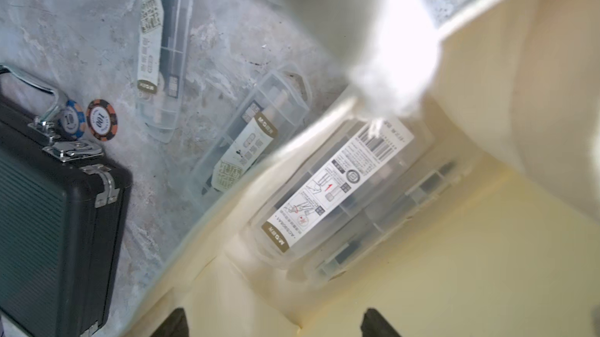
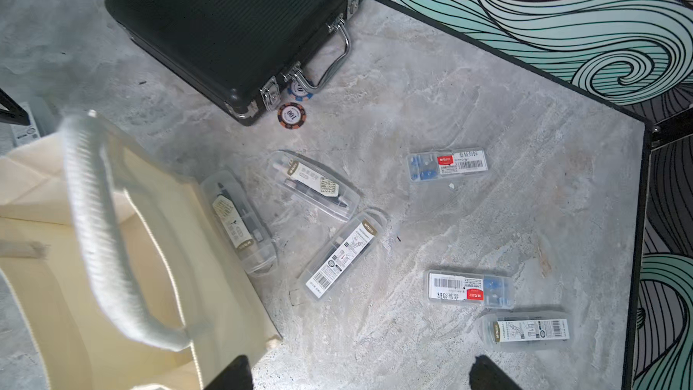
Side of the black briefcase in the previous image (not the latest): left.
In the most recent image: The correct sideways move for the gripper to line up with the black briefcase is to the left.
